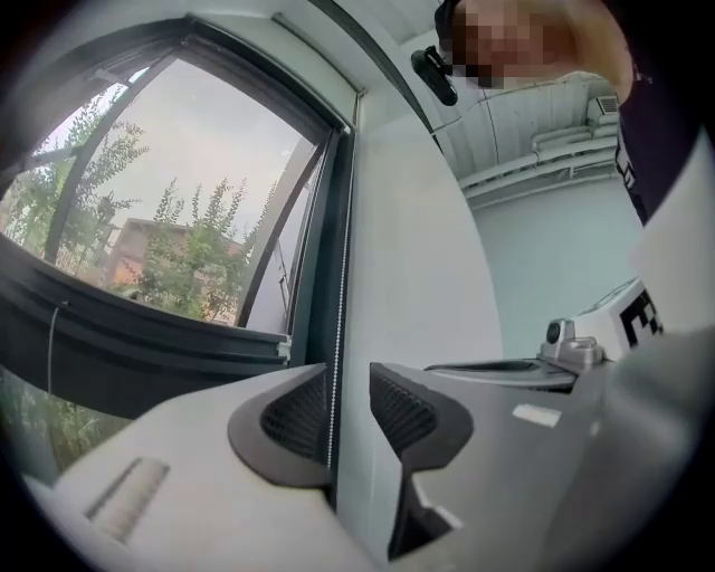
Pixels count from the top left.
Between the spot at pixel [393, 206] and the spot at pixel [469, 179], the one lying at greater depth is the spot at pixel [469, 179].
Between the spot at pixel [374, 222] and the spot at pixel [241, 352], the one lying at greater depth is the spot at pixel [374, 222].
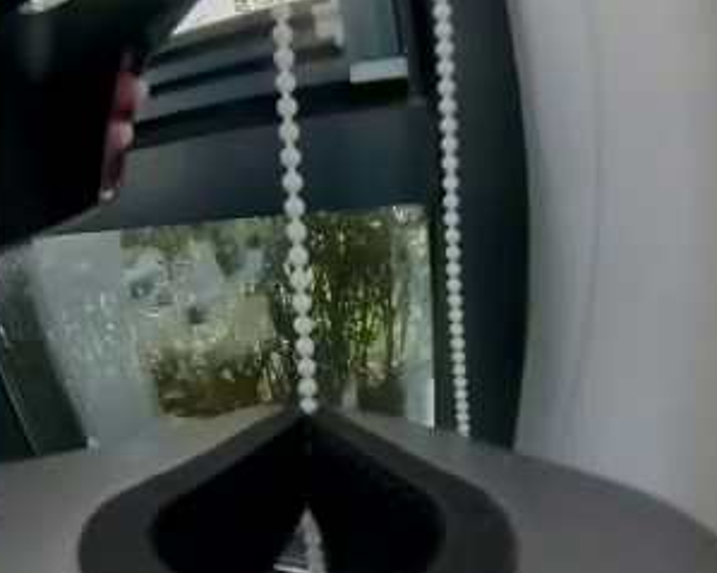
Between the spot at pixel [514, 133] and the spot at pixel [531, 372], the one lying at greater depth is the spot at pixel [531, 372].
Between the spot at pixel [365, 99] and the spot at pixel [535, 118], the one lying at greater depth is the spot at pixel [365, 99].
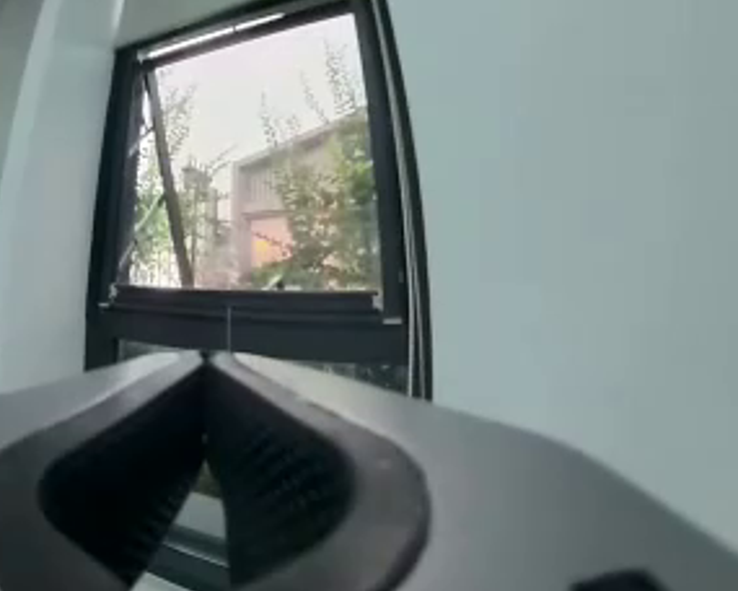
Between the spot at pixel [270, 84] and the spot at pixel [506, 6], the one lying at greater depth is the spot at pixel [270, 84].
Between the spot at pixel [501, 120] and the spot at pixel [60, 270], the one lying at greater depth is the spot at pixel [60, 270].
